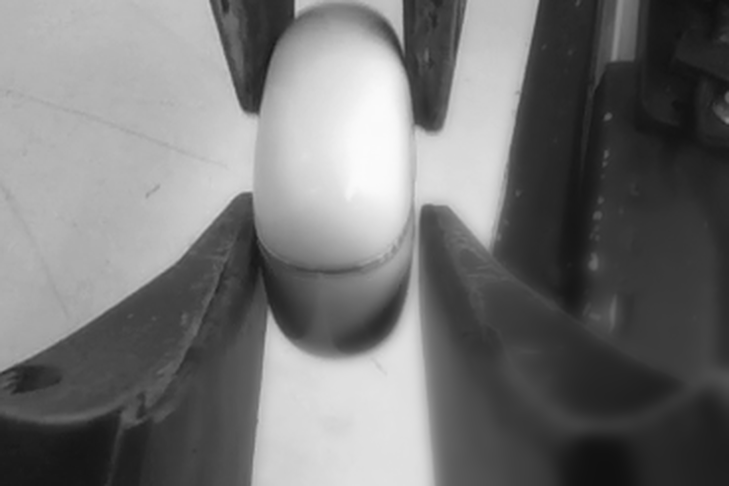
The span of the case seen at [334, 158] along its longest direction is five centimetres.
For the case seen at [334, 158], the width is two centimetres.
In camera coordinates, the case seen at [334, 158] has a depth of eleven centimetres.
